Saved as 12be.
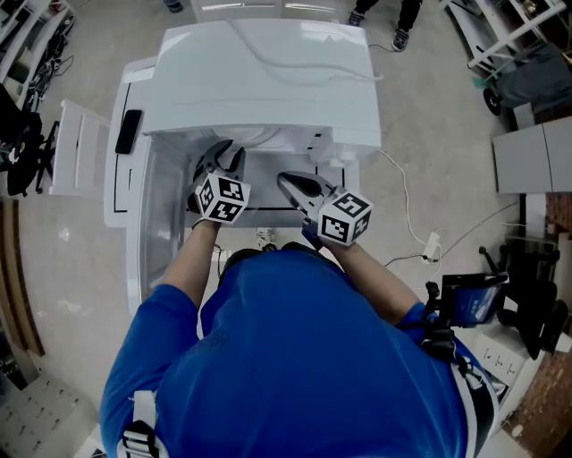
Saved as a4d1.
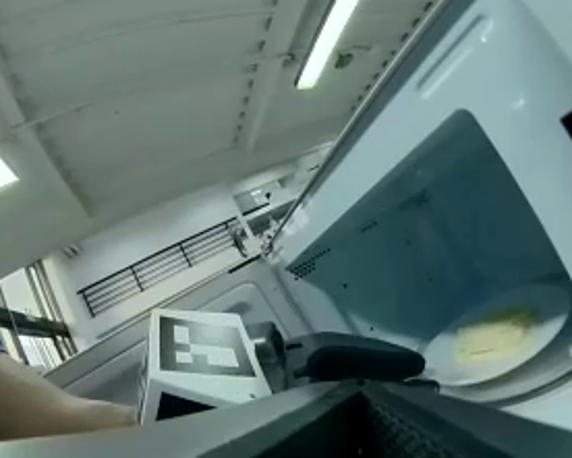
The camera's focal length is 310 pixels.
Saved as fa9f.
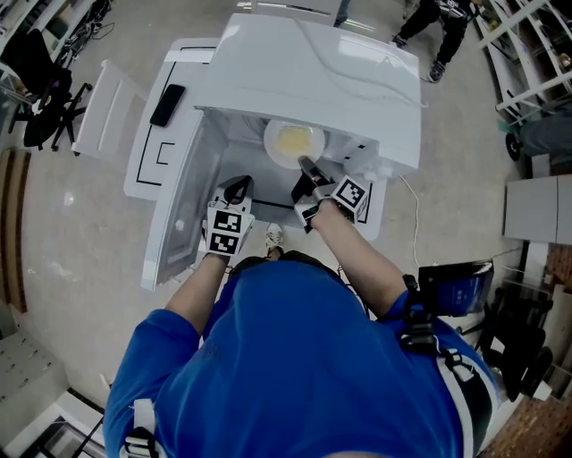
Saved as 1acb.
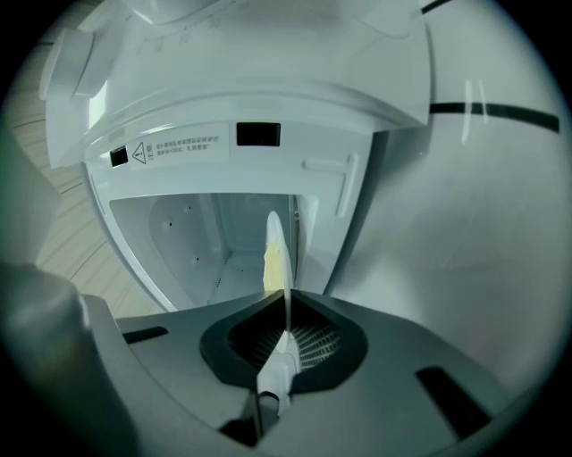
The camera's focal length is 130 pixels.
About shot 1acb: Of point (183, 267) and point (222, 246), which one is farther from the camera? point (222, 246)
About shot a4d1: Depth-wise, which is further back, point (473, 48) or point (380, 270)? point (380, 270)
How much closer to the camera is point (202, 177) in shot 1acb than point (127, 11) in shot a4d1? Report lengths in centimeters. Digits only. 158.8
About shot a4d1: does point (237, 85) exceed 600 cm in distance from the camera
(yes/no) No.
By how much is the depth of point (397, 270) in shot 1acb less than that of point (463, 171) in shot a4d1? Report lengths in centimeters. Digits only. 30.1
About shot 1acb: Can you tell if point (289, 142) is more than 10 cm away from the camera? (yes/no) No.
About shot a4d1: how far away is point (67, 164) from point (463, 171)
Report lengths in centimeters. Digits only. 311.3
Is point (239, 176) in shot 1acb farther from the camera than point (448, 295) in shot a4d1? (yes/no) No.
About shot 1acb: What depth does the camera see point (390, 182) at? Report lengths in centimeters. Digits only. 7.4
